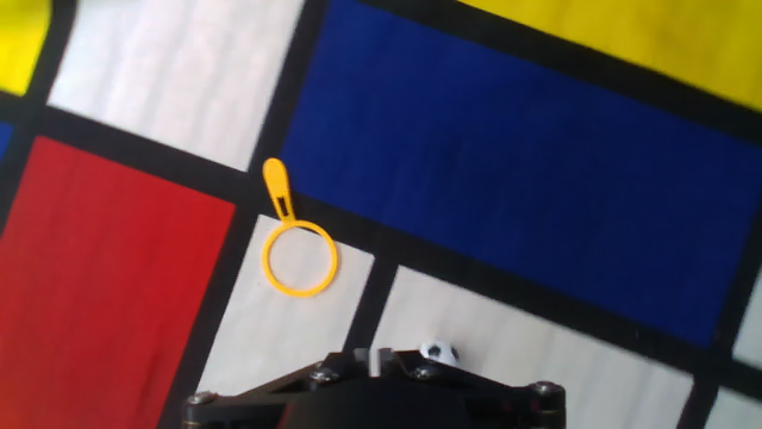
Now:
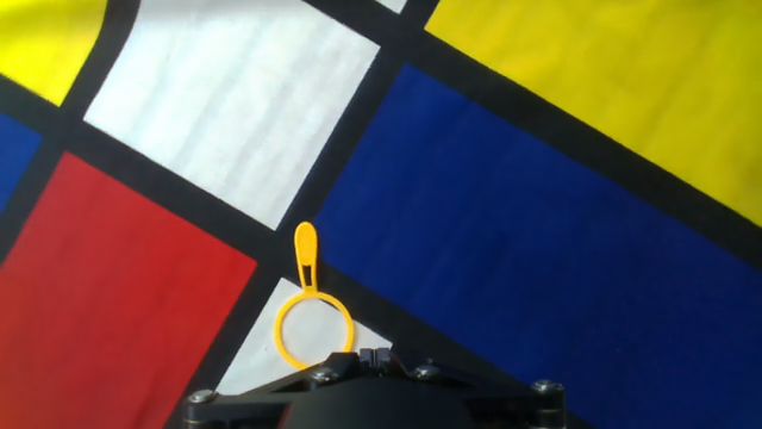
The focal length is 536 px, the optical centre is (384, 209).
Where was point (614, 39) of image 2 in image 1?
out of view
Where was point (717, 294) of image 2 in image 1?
[712, 229]
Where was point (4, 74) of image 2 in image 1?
out of view
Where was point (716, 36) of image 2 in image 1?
out of view
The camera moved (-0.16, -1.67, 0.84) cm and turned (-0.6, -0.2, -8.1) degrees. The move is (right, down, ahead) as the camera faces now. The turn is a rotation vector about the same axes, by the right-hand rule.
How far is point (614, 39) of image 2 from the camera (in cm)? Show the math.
Same point in image 1: out of view, so can't triangulate
Estimated depth ≈ 38.2 cm
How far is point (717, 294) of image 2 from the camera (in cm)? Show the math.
Same point in image 1: (712, 229)
Lens distortion: small
With the camera's turn undone = (712, 229) rotated by (0.6, 0.2, 8.1) degrees = (709, 270)
Parallax in y = 270 − 294 = -24 px
Pixels from centre = 270 − 209 = 61 px
Depth = (focal length × move down − pixels from centre × move ahead) ÷ parallax = (536 × (-1.67) − 61 × 0.84) ÷ (-24) = (-895.12 − 51.24) ÷ (-24) = -946.36 ÷ (-24) = 39.4 cm
